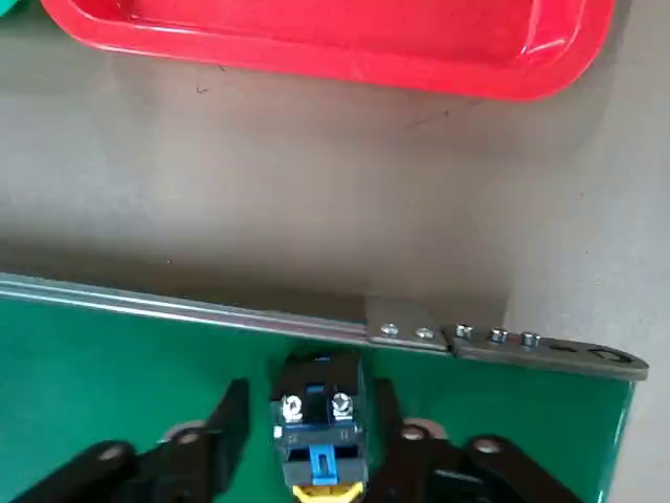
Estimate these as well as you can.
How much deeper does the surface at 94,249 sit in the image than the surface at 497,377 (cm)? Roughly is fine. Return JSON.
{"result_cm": 7}

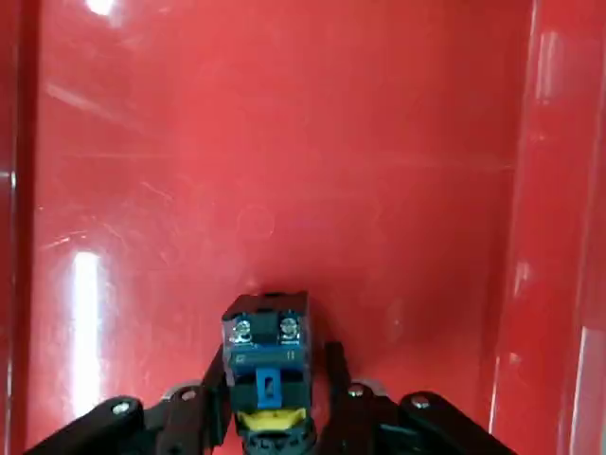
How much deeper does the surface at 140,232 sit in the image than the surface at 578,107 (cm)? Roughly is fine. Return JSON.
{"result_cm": 3}

